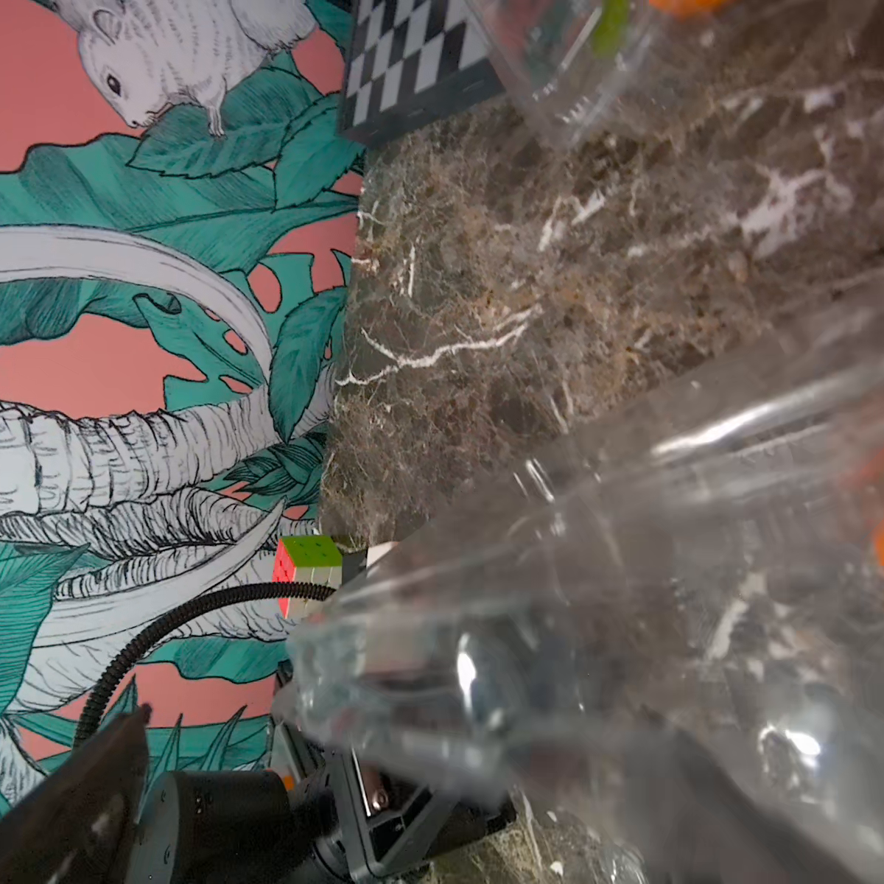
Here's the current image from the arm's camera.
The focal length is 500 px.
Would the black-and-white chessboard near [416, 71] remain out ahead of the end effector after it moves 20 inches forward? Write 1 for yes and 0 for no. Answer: 0
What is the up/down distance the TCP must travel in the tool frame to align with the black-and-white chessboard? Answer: 6.2 inches up
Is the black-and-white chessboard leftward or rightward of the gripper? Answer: Right
